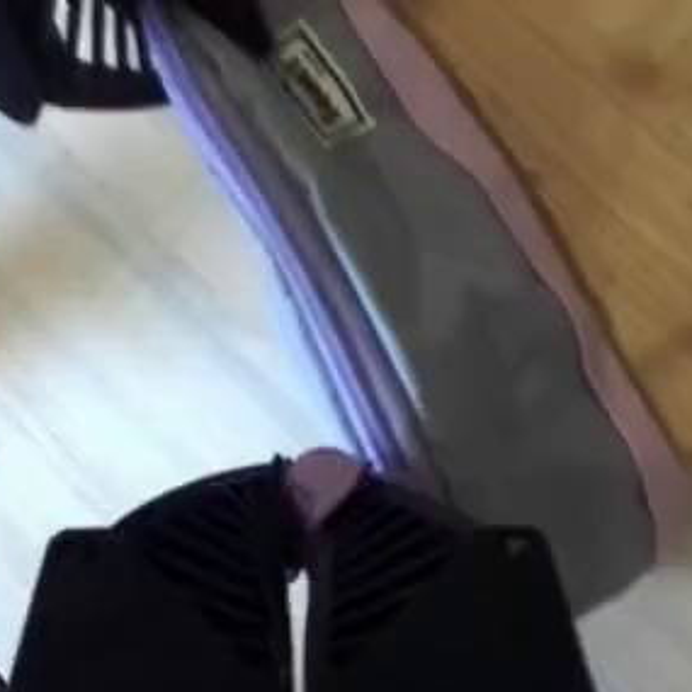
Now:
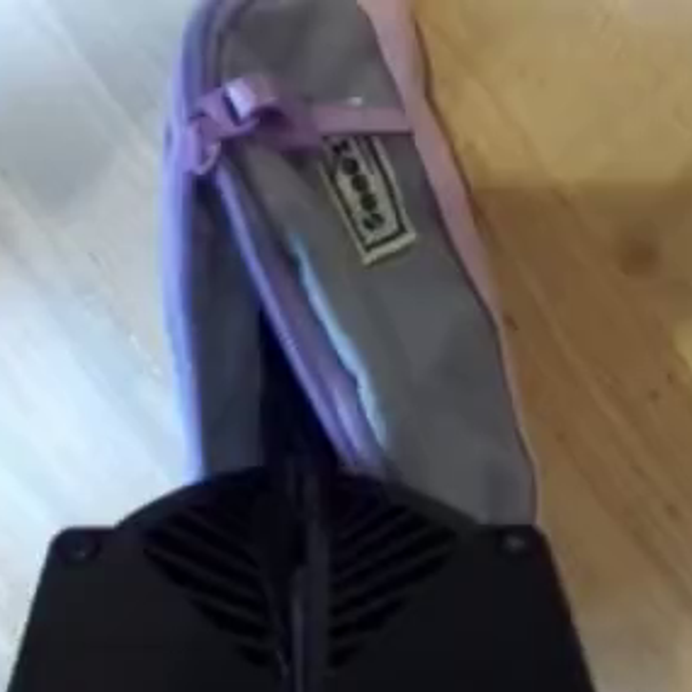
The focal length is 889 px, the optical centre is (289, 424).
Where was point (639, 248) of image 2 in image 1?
[638, 66]
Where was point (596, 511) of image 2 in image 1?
[665, 346]
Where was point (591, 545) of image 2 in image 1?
[670, 383]
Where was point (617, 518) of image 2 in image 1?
[690, 347]
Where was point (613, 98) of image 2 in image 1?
out of view
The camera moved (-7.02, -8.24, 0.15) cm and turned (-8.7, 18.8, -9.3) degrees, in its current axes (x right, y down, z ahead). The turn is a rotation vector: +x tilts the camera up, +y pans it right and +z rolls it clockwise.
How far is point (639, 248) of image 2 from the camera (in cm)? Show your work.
In image 1: (638, 66)
Lens distortion: small
Without the rotation = (638, 66) rotated by (8.7, -18.8, 9.3) degrees = (405, -26)
Shift in y = -26 − 248 = -274 px
Pixels from centre = -26 − 424 = -450 px
Depth = (focal length × move down − pixels from centre × move ahead) / shift = (889 × (-8.24) − (-450) × 0.15) / (-274) = (-7325.36 − (-67.5)) / (-274) = -7257.86 / (-274) = 26.5 cm
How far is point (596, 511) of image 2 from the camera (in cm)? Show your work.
In image 1: (665, 346)
Lens distortion: small
Without the rotation = (665, 346) rotated by (8.7, -18.8, 9.3) degrees = (375, 254)
Shift in y = 254 − 511 = -257 px
Pixels from centre = 254 − 424 = -170 px
Depth = (focal length × move down − pixels from centre × move ahead) / shift = (889 × (-8.24) − (-170) × 0.15) / (-257) = (-7325.36 − (-25.5)) / (-257) = -7299.86 / (-257) = 28.4 cm
